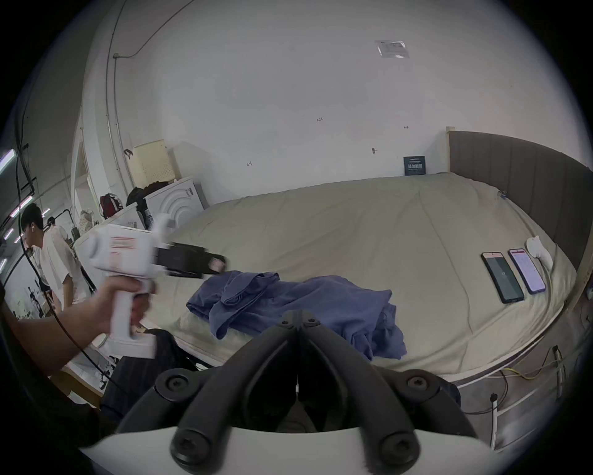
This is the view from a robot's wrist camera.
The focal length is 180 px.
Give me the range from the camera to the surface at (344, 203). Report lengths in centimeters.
74.0

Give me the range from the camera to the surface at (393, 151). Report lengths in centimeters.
103.7

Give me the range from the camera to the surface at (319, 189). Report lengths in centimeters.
106.3

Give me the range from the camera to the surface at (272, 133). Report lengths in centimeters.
119.0

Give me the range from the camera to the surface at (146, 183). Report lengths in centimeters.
115.9

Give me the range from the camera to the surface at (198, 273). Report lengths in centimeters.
24.0

